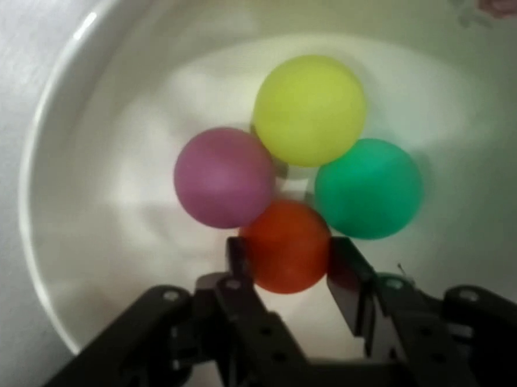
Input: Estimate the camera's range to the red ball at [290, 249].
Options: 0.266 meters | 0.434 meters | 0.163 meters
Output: 0.163 meters
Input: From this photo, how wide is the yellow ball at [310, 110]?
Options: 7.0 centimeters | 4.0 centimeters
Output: 4.0 centimeters
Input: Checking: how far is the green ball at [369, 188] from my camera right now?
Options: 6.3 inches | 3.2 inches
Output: 6.3 inches
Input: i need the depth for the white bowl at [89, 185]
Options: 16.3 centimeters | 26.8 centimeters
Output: 16.3 centimeters
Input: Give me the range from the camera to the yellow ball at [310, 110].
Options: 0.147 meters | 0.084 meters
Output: 0.147 meters
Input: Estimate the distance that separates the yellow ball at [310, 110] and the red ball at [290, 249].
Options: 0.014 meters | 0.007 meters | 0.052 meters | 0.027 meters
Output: 0.052 meters
